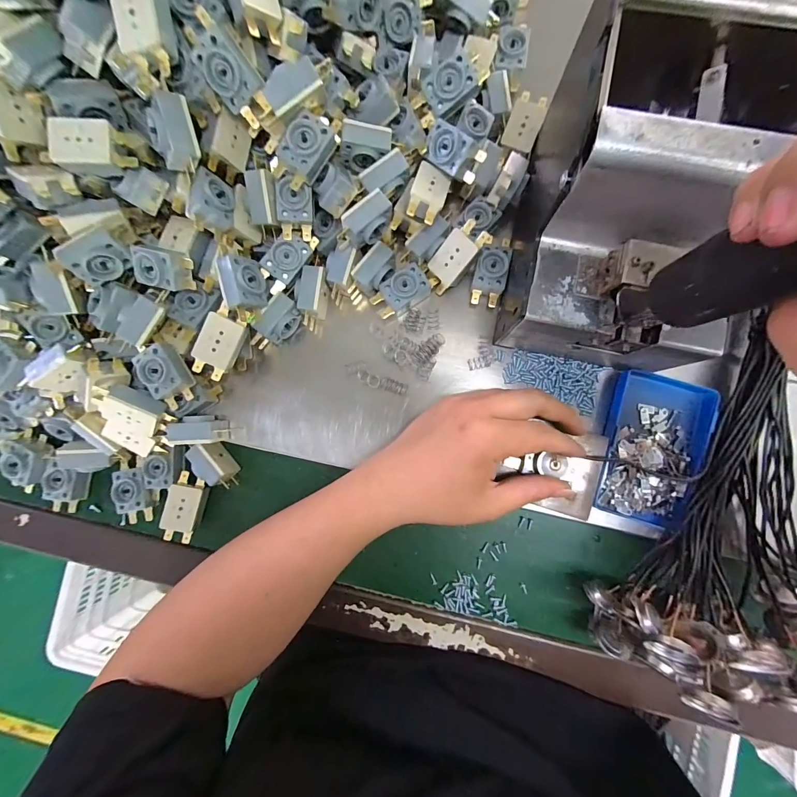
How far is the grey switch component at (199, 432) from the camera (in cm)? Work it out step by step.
Edges: (164, 435), (242, 428)
Real size ~ 6.4 cm
Apparent size = sqrt((242 - 164)**2 + (435 - 428)**2) = 78 px
Focal length ~ 350 px
Depth = focal length * real size / apparent size = 350 * 6.4 / 78 = 28.7 cm
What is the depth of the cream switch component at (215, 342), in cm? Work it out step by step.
Edges: (223, 314), (197, 373)
Real size ~ 5.0 cm
Apparent size = sqrt((223 - 197)**2 + (373 - 314)**2) = 64 px
Depth = focal length * real size / apparent size = 350 * 5.0 / 64 = 27.3 cm
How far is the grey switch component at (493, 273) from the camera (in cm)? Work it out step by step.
Edges: (499, 246), (488, 307)
Real size ~ 5.2 cm
Apparent size = sqrt((499 - 488)**2 + (307 - 246)**2) = 62 px
Depth = focal length * real size / apparent size = 350 * 5.2 / 62 = 29.4 cm
